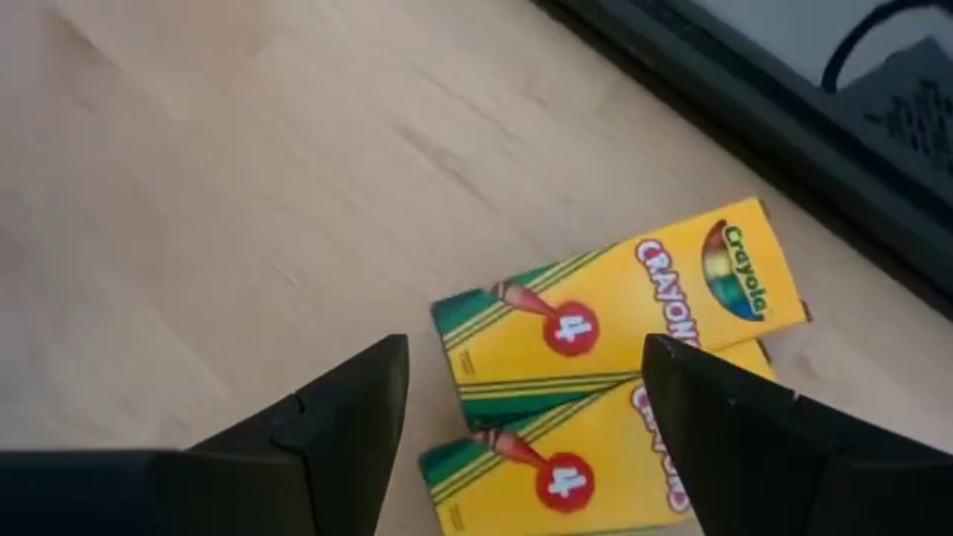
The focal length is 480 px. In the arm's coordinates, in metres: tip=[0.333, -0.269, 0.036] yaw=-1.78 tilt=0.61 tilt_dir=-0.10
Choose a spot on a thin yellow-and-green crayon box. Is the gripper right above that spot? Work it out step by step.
Thin yellow-and-green crayon box: at (544, 334)
Spot straight below the gripper: (525, 358)
Error right in the picture ≈ 0.006 m
Error up in the picture ≈ 0.006 m
Picture right, in the arm's axes = (cos(yaw), sin(yaw)) = (cos(-1.78), sin(-1.78)) = (-0.208, -0.978)
Picture up, in the arm's axes = (-sin(yaw), cos(yaw)) = (0.978, -0.208)
Move = error right * picture right + error up * picture up = 0.006 * (-0.208, -0.978) + 0.006 * (0.978, -0.208) = (0.005, -0.007) m
Goal = tip + move = (0.333, -0.269) + (0.005, -0.007) = (0.338, -0.276) m
Distance to move = sqrt(0.005^2 + (-0.007)^2) = 0.009 m
Lined up (within 0.02 m)? 0.009 < 0.02, so yes
